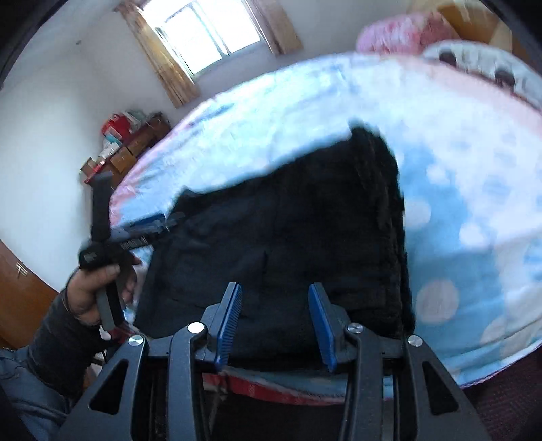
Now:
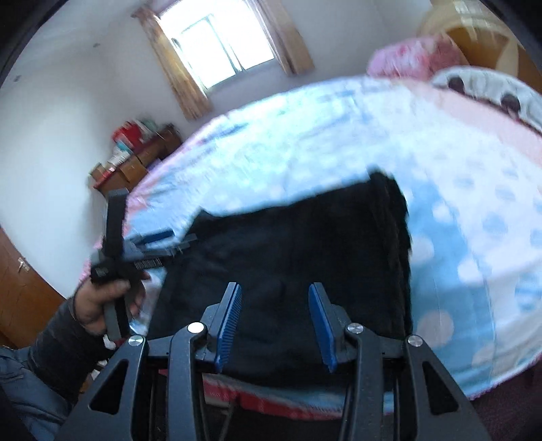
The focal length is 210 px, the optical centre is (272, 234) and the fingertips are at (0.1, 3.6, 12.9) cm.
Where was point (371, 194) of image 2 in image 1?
[353, 150]
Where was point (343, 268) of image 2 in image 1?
[328, 233]
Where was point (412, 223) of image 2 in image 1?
[404, 184]
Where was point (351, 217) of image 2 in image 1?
[334, 179]
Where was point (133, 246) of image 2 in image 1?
[122, 230]
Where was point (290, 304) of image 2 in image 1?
[273, 275]
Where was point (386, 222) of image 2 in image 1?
[373, 179]
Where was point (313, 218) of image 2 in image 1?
[294, 183]
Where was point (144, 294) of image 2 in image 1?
[135, 280]
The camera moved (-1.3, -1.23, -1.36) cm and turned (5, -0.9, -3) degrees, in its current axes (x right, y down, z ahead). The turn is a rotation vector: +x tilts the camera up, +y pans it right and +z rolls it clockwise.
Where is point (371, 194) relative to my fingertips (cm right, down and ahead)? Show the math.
In image 1: (353, 150)
Lens distortion: too large to triangulate
Depth ≈ 14.6 cm
Right of the camera ≈ 7.6 cm
Down from the camera ≈ -3.1 cm
Offset = (right, down, depth) - fingertips = (7.6, -3.1, 14.6) - (0.1, 3.6, 12.9) = (7.5, -6.7, 1.7) cm
Between the fingers? no
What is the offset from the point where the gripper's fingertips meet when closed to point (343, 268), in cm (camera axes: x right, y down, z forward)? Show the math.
In image 1: (328, 233)
Lens distortion: small
Without the rotation = (328, 233) rotated by (-5, 0.9, 3) degrees = (331, 254)
Parallax in y = 254 - 268 = -14 px
Pixels from centre = 254 - 234 = 20 px
Depth = (focal length × move down - pixels from centre × move ahead) / parallax = (210 × (-1.23) - 20 × (-1.36)) / (-14) = (-258.3 - (-27.2)) / (-14) = -231.1 / (-14) = 16.5 cm
Right of the camera ≈ 5.8 cm
Down from the camera ≈ 2.7 cm
Offset = (right, down, depth) - fingertips = (5.8, 2.7, 16.5) - (0.1, 3.6, 12.9) = (5.7, -0.9, 3.6) cm
Between the fingers? no
